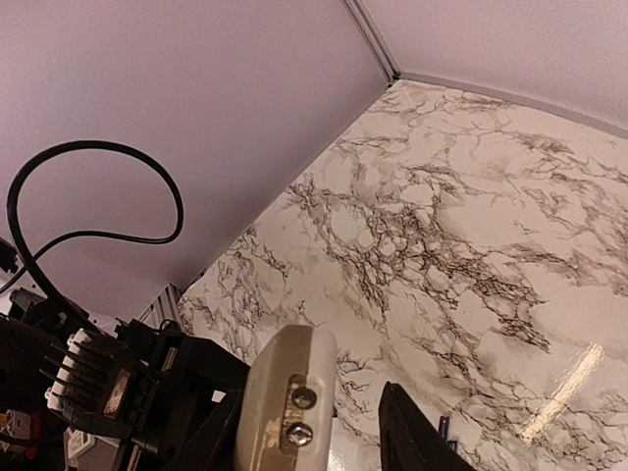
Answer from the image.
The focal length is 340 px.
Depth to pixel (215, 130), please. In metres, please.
Its depth is about 0.632 m.

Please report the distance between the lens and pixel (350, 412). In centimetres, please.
Its depth is about 35.6 cm.

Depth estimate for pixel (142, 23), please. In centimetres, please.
About 47.1 cm.

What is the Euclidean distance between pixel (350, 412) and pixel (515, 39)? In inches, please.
Just about 23.2 in.

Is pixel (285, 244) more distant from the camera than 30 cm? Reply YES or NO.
YES

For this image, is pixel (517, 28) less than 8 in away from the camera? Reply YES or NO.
NO

